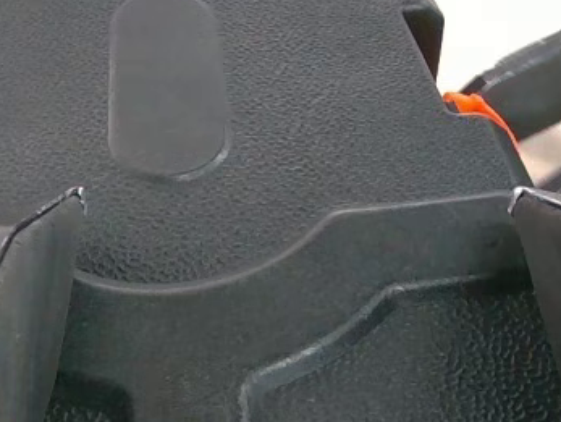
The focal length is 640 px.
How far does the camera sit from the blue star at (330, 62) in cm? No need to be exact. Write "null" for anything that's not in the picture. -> null
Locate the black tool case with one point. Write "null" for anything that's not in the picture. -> (170, 97)
